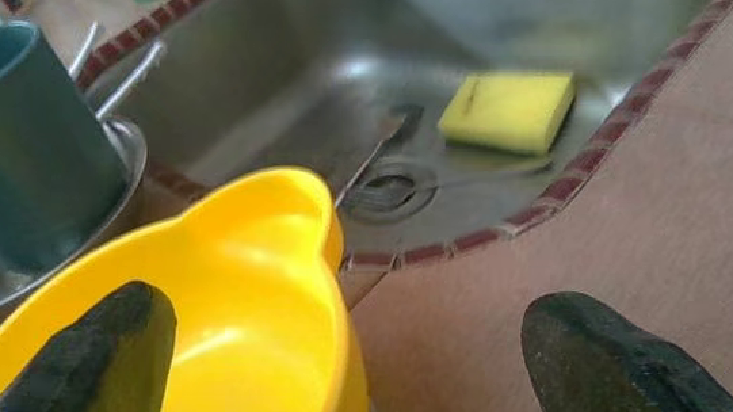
Is the yellow bowl nearer the camera than the yellow sponge, or is it the reverse?
Answer: yellow bowl
How wide should I open the fingers to get around the yellow sponge? In inches, please. Number only.
Answer: 3.9
Give me the range from the camera to the thin metal utensil at (397, 125). In inches, please. Number only.
Answer: 20.8
